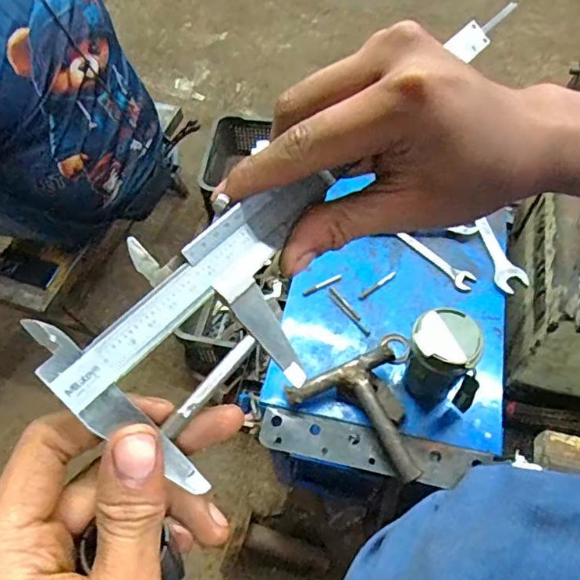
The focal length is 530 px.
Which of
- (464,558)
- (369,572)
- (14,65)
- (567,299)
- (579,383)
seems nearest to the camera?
(464,558)

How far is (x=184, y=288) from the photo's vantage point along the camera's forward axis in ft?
0.651

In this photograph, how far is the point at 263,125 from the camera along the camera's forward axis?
5.761ft

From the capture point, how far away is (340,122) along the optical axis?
0.191 m

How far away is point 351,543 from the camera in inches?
49.94

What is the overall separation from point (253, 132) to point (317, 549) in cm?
126.5

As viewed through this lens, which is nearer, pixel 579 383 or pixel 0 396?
pixel 579 383

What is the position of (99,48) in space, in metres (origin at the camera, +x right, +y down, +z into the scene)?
(-0.396, -0.503, 1.089)

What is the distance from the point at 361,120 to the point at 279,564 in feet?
4.144

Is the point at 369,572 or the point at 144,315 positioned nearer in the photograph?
the point at 144,315

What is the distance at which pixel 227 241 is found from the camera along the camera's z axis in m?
0.208

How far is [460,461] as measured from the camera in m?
0.712

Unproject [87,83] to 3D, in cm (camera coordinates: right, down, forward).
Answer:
(-42.0, -42.8, 108.5)

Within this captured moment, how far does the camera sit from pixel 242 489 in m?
1.346

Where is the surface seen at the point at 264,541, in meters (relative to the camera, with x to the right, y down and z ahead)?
(-0.060, 0.583, 1.241)

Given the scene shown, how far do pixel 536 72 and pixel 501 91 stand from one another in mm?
2142

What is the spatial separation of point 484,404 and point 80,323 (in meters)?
1.103

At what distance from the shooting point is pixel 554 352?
0.802m

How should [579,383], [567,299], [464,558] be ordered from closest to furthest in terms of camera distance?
[464,558], [567,299], [579,383]

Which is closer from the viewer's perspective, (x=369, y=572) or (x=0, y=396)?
(x=369, y=572)

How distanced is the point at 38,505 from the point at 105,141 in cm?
113.2

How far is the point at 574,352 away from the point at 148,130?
1.027 metres

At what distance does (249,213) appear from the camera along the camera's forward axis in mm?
213
